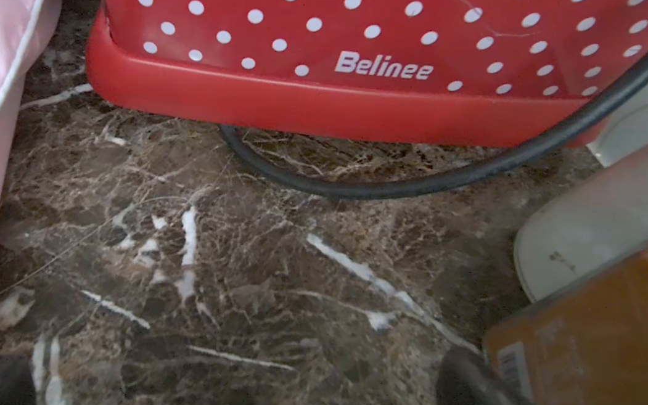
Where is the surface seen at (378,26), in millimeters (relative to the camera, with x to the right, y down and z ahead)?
(22, -67, 170)

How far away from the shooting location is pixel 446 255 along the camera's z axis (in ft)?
0.704

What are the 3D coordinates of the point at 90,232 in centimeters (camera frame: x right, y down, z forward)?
(-10.0, 1.3, 16.4)

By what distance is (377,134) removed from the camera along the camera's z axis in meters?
0.217

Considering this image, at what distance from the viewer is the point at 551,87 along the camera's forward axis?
218mm

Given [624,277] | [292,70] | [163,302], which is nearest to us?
[624,277]

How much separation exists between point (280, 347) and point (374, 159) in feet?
0.345

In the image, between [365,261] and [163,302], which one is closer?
[163,302]

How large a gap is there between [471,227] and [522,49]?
8.1 cm

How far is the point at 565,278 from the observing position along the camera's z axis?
19.7 centimetres

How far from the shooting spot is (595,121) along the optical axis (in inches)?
6.54

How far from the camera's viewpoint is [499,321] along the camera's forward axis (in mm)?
190

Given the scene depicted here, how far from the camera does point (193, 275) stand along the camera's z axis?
17.1 centimetres

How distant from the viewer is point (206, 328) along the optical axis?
6.43 inches

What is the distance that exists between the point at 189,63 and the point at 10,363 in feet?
0.432

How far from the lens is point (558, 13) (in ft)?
0.590

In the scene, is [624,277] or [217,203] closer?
[624,277]

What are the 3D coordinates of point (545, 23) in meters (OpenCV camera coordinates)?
(0.087, -0.069, 0.183)

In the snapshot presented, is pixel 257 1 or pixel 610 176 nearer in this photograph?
pixel 257 1

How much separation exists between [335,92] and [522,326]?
0.357 feet

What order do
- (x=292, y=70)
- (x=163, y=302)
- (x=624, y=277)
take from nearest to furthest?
(x=624, y=277) → (x=163, y=302) → (x=292, y=70)

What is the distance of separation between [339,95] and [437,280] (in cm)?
8.8

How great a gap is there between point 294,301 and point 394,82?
0.333ft
